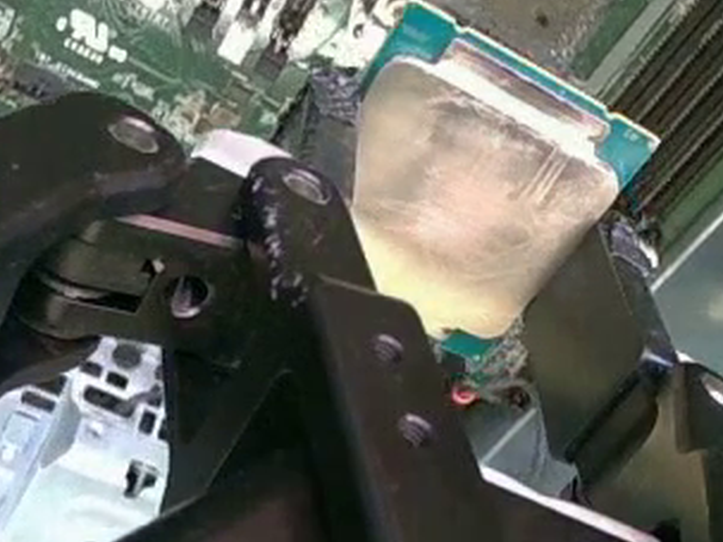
Prompt: Between the cpu at (x=487, y=175) and the spot at pixel (x=206, y=51), which is at greater depth? Reply in plain English.
Response: In terms of distance to the camera, between the cpu at (x=487, y=175) and the spot at pixel (x=206, y=51) the larger belongs to the spot at pixel (x=206, y=51).

Prompt: Tell me how far it is between the spot at pixel (x=206, y=51) and the cpu at (x=487, y=175). In m, please. Reply in plain English.
Response: The 3D distance between the spot at pixel (x=206, y=51) and the cpu at (x=487, y=175) comes to 0.146 m.

Prompt: I need to know if the spot at pixel (x=187, y=3) is closer than 0.1 m to the camera. Return a boolean.
Response: false

Prompt: Now find how far the spot at pixel (x=600, y=497) is from the spot at pixel (x=559, y=536). In m, please. Reply in plain English.
Response: Between the spot at pixel (x=559, y=536) and the spot at pixel (x=600, y=497), the distance is 0.031 m.

Prompt: Any idea how far the spot at pixel (x=614, y=29) is from the spot at pixel (x=187, y=3)? In m, please. Reply in plain English.
Response: The distance separating the spot at pixel (x=614, y=29) and the spot at pixel (x=187, y=3) is roughly 0.115 m.

Prompt: The spot at pixel (x=719, y=495) is how far from the spot at pixel (x=561, y=359)? In m, please. Reply in plain English.
Response: The distance from the spot at pixel (x=561, y=359) to the spot at pixel (x=719, y=495) is 0.049 m.

Prompt: How much distance separates the camera from the spot at pixel (x=559, y=536)? In m, please. Reply in plain English.
Response: The z-distance from the camera to the spot at pixel (x=559, y=536) is 0.086 m.

